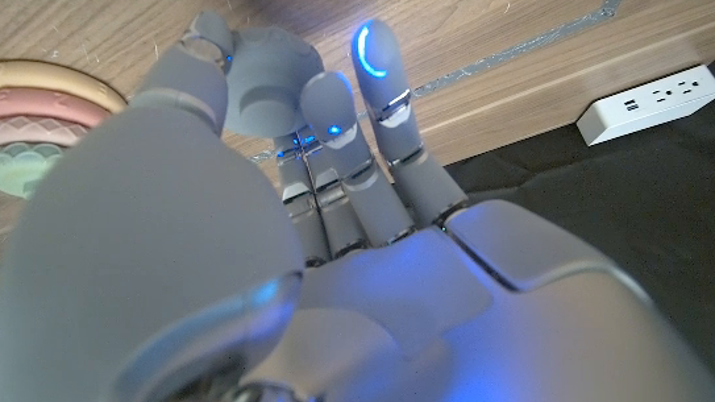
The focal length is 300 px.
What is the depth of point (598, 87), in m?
0.410
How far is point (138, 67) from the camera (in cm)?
22.7
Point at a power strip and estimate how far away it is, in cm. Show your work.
Pixel: (660, 102)
Opposite edges: (642, 86), (655, 124)
Size in the image = √((655 - 642)² + (124 - 86)²) = 40 px
Actual size ≈ 5.7 cm
Depth = focal length · actual size / size in the image = 300 · 5.7 / 40 = 42.8 cm
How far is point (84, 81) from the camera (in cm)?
21.7
